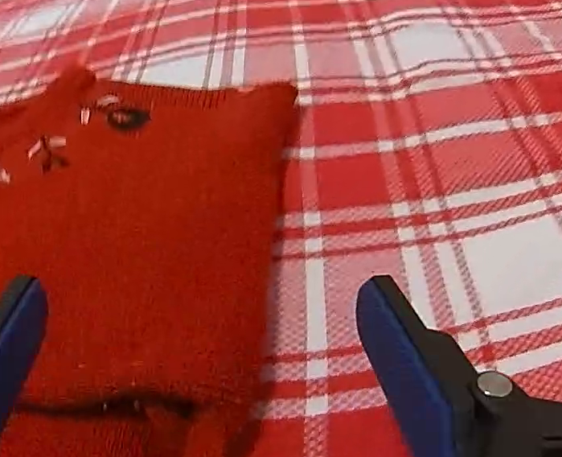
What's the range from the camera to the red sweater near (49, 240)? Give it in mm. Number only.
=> 205
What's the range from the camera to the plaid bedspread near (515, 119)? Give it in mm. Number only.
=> 228
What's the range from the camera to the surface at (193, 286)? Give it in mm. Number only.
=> 179
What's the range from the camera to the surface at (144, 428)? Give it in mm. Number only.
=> 143
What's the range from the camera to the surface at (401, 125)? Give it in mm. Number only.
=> 237
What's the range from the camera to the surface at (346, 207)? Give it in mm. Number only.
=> 207
